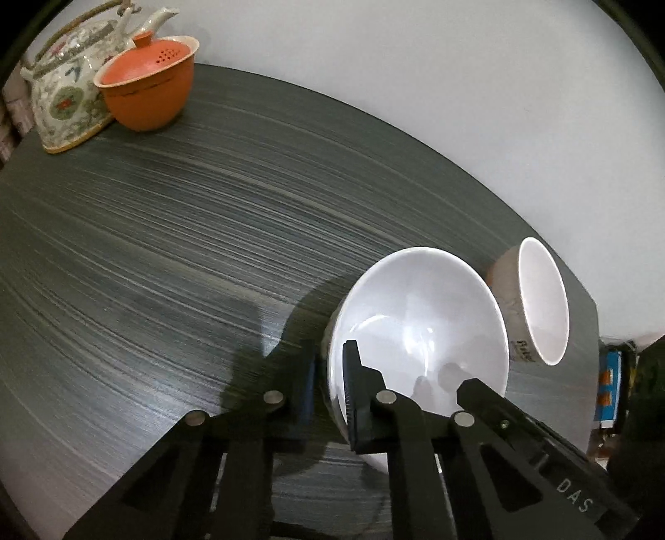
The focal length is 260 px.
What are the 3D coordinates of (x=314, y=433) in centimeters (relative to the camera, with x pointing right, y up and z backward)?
(-1.1, -9.1, -13.7)

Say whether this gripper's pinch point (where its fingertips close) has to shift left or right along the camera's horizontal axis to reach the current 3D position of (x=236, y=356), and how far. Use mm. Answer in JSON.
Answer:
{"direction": "left", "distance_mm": 54}

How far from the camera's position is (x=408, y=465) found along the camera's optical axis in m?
0.047

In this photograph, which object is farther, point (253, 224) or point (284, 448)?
point (253, 224)

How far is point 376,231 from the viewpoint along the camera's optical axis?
7.48 inches

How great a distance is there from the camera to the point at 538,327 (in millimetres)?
194

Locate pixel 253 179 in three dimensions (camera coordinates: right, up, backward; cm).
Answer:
(-5.6, 7.3, -16.8)

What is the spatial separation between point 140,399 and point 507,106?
385 mm

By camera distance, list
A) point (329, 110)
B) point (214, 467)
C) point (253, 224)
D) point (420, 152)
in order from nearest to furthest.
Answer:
point (214, 467) < point (253, 224) < point (329, 110) < point (420, 152)

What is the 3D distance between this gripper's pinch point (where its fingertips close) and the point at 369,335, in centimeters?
2.9

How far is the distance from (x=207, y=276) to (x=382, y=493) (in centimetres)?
19.1

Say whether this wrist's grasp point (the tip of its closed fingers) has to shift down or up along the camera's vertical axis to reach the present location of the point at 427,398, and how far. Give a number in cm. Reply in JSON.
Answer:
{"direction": "down", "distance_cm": 3.8}

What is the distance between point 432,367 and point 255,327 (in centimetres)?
11.2

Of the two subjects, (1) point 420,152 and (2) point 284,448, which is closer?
(2) point 284,448

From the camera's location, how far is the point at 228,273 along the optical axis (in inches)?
5.76

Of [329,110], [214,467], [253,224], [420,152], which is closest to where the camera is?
[214,467]

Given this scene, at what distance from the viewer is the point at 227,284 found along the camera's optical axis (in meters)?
0.144

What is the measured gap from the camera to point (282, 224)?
0.166 metres

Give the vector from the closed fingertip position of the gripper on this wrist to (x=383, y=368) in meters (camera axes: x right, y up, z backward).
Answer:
(0.031, -0.017, -0.017)

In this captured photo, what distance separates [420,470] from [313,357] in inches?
2.42

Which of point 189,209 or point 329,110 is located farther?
point 329,110

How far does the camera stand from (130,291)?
0.121 m

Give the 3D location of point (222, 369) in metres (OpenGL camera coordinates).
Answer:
(-0.062, -0.049, -0.131)

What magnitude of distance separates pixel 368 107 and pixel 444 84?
86mm

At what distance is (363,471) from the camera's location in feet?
0.454

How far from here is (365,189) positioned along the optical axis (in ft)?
0.650

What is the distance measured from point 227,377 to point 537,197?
394 mm
